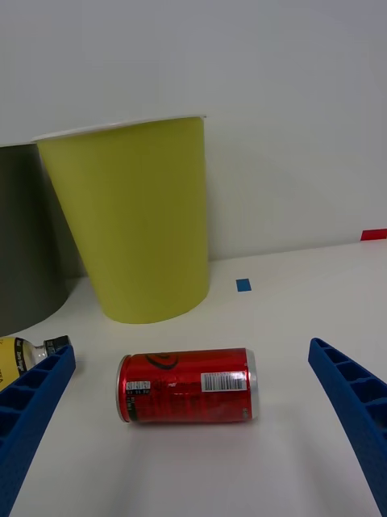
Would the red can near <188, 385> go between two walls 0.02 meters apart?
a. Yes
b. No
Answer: b. No
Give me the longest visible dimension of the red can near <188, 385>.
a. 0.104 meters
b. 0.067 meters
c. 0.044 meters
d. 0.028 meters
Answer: a. 0.104 meters
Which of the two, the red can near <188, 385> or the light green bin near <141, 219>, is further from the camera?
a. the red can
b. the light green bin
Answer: b. the light green bin
